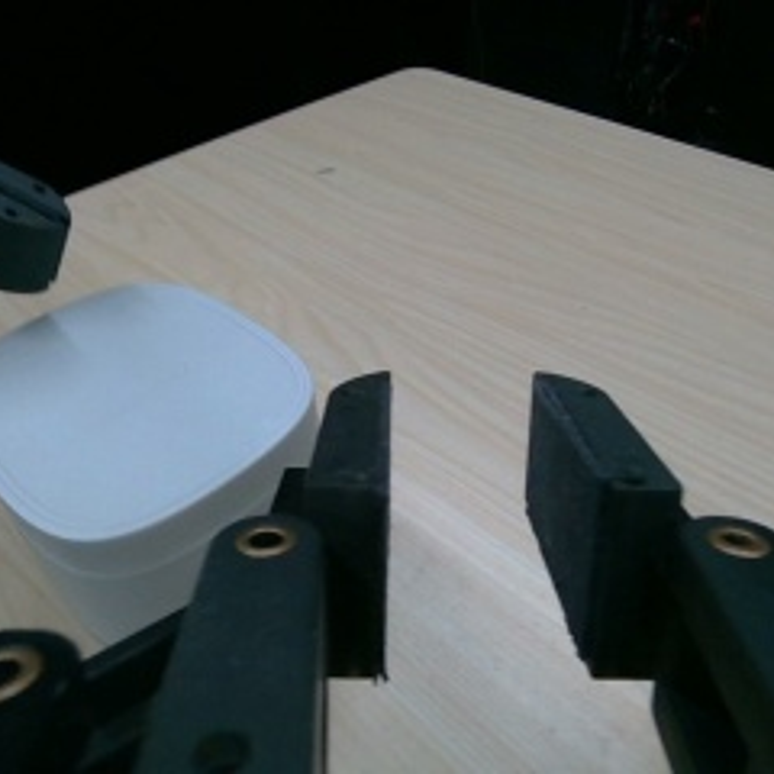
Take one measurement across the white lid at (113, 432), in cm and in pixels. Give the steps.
True size ≈ 7.2 cm
Edge pixels: (5, 502), (268, 333)
Apparent size = √((268 − 5)² + (502 − 333)²) = 313 px
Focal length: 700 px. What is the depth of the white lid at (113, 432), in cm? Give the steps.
Distance = focal length × true size / apparent size = 700 × 7.2 / 313 = 16.1 cm
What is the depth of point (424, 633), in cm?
24.4
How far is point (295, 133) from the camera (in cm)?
56.0
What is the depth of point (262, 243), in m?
0.439
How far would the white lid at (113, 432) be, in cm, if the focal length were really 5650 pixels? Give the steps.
Distance = focal length × true size / apparent size = 5650 × 7.2 / 313 = 130.0 cm
